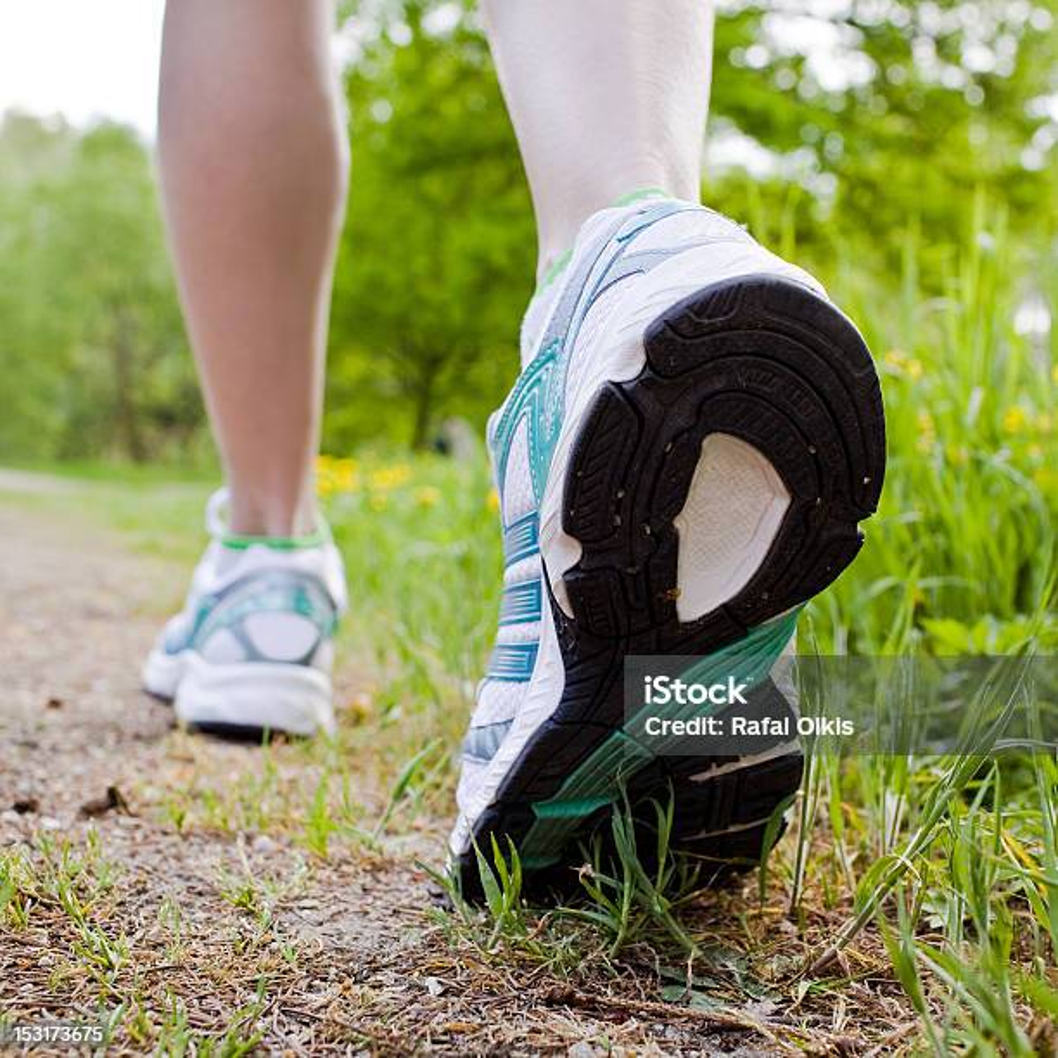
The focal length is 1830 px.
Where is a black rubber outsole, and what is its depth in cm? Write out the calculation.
Position in the image: (635, 541)
Endpoints: (552, 884), (790, 282)
Size in the image = sqrt((790 - 552)^2 + (884 - 282)^2) = 647 px
Real size ≈ 18.1 cm
Distance = focal length * real size / size in the image = 1830 * 18.1 / 647 = 51.2 cm
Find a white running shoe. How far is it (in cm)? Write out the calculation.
Position in the image: (657, 521)
Endpoints: (564, 868), (735, 225)
Size in the image = sqrt((735 - 564)^2 + (868 - 225)^2) = 665 px
Real size ≈ 18.9 cm
Distance = focal length * real size / size in the image = 1830 * 18.9 / 665 = 52.0 cm
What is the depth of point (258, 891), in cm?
59.7
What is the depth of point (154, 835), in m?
0.658
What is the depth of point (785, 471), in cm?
51.4
